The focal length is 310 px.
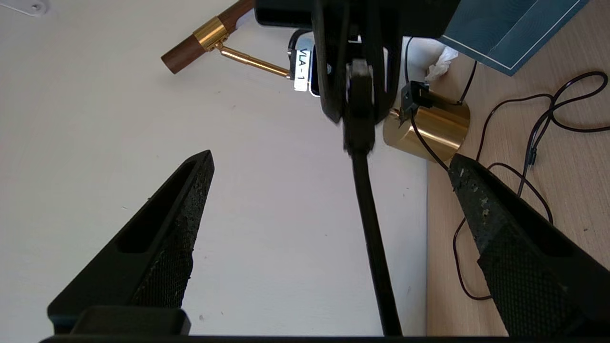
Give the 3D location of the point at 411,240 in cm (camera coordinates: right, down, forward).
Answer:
(18.5, 11.3, 53.5)

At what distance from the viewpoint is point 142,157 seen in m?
0.48

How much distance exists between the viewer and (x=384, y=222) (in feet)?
1.77

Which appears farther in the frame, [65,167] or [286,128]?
[286,128]

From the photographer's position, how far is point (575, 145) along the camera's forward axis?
34.6 centimetres

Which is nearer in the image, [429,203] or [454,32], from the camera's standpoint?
[454,32]

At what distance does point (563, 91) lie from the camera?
0.38 m

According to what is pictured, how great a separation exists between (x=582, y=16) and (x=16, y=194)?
77.1 cm

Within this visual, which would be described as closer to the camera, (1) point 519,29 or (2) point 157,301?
(2) point 157,301

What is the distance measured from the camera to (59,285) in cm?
38.1

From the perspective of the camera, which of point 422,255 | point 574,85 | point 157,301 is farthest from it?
point 422,255

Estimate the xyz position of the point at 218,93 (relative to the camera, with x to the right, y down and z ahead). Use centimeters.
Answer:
(-15.7, -14.9, 56.8)

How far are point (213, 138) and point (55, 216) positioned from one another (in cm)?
24.2

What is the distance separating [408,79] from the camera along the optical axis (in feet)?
2.27

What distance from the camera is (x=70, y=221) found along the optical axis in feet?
1.36

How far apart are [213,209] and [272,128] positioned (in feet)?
0.60

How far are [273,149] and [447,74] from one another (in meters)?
0.40

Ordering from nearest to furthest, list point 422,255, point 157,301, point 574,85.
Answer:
point 157,301
point 574,85
point 422,255

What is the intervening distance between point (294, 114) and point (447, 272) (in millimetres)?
375

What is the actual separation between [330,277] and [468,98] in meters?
0.40

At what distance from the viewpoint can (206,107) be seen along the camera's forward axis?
54.8cm

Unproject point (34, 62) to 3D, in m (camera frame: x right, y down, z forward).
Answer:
(-0.438, -0.183, 0.504)

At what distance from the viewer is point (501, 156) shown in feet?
1.46
